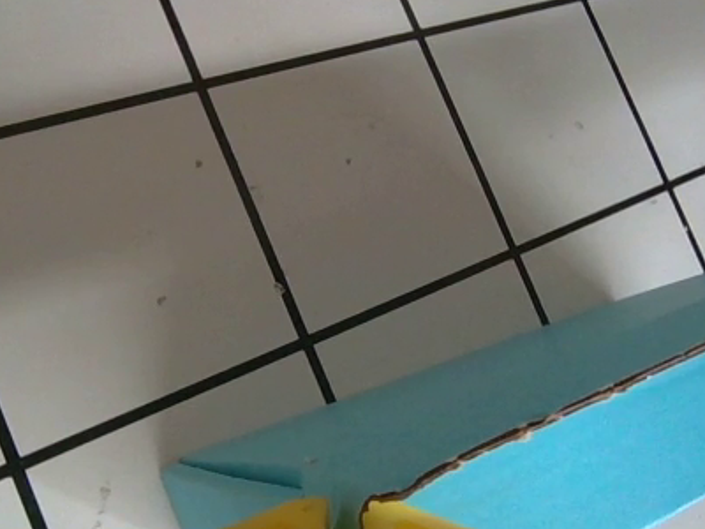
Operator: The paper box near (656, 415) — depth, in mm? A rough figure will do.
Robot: 127mm.
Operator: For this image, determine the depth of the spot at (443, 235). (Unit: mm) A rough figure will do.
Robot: 278mm.
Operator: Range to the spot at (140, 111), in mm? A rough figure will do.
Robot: 240mm.
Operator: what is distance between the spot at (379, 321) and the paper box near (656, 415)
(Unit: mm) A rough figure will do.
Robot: 139mm.
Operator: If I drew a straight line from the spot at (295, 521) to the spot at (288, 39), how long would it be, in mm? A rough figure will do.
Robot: 223mm.
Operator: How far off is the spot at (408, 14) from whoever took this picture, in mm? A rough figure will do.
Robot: 296mm.
